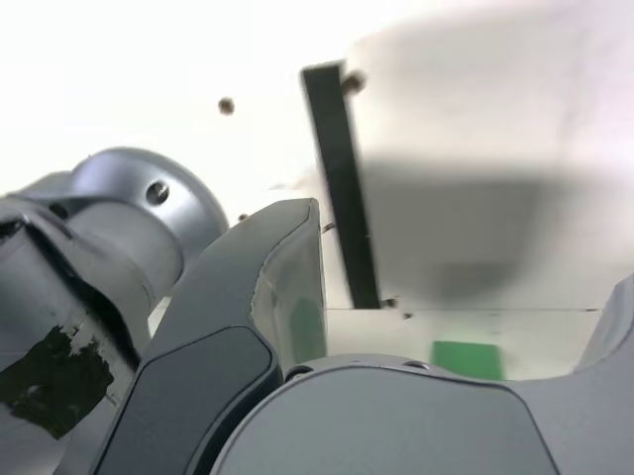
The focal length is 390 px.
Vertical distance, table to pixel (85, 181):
2 cm
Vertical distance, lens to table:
18 cm
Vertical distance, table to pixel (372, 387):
15 cm
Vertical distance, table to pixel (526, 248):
0 cm
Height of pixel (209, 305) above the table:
13 cm
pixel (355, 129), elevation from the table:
0 cm
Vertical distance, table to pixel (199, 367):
14 cm
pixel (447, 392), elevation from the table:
15 cm
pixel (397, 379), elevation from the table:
14 cm
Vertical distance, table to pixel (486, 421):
15 cm
